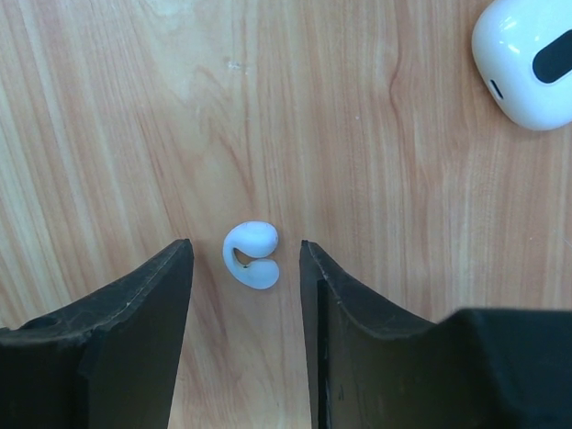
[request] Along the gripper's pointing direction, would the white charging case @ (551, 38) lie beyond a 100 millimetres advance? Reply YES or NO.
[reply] NO
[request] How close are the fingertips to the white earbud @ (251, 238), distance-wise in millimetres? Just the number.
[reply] 9
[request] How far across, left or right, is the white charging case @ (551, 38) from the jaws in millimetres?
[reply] right by 104
